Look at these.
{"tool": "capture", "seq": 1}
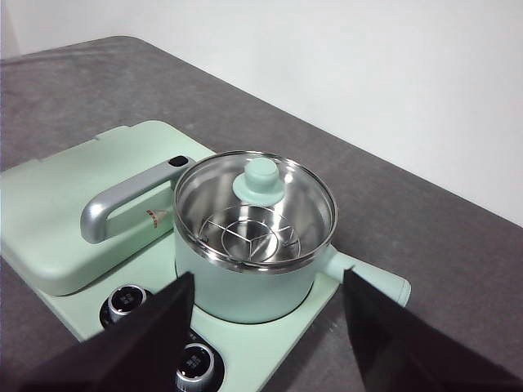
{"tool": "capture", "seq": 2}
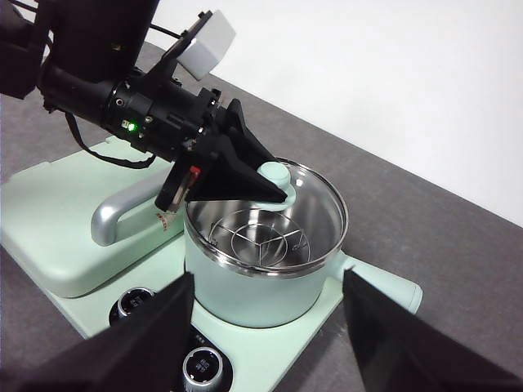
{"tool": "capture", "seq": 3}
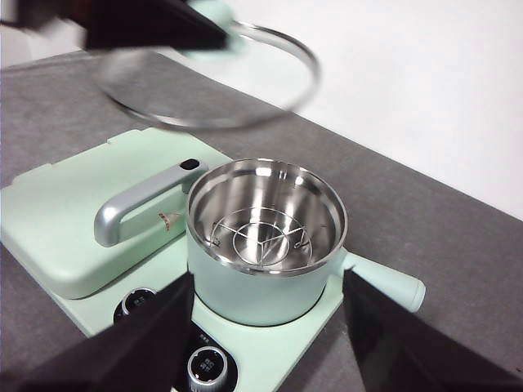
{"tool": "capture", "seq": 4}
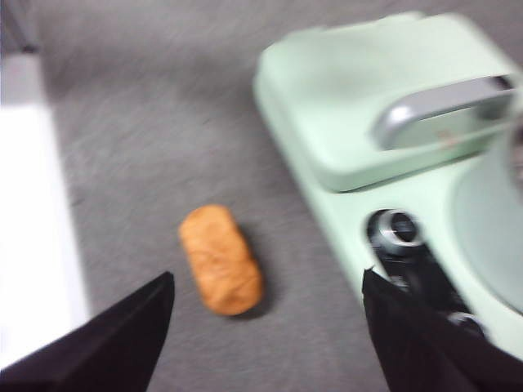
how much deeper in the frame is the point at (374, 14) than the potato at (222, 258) 25.6 centimetres
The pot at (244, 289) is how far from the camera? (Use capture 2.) 31.4 centimetres
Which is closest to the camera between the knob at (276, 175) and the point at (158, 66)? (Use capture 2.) The point at (158, 66)
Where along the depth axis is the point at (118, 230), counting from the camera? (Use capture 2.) 36.2 centimetres
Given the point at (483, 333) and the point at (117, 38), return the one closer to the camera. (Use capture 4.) The point at (483, 333)
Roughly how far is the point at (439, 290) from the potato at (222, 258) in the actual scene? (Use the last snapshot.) 16.9 centimetres
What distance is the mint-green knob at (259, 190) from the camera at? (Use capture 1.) 32.7 centimetres
